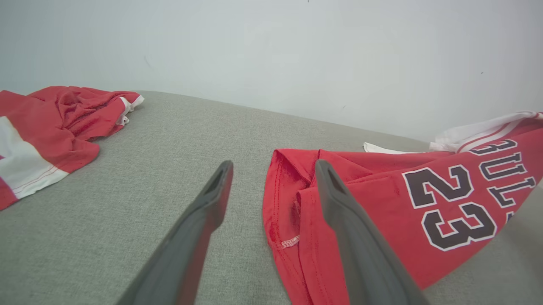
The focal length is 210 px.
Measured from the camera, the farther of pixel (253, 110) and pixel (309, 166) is pixel (253, 110).
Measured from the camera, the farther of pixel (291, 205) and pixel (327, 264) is pixel (291, 205).
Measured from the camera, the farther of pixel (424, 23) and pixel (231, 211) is pixel (424, 23).
